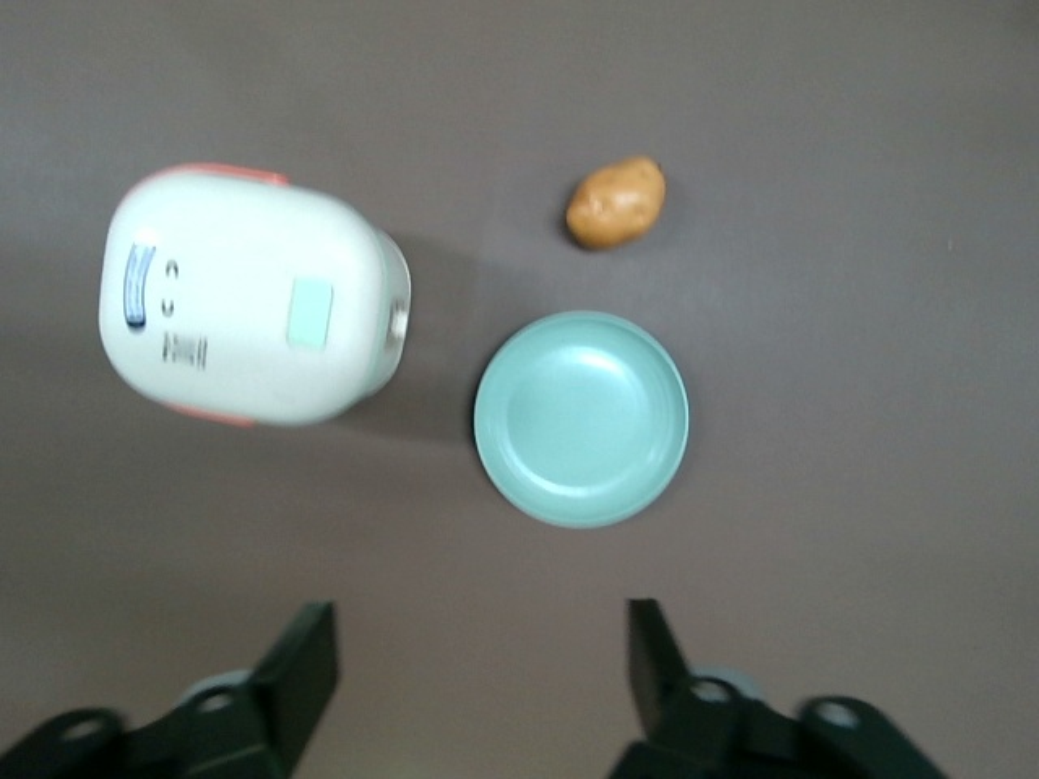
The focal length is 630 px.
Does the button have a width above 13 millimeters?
Yes
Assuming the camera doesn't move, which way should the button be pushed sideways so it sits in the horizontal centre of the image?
Right
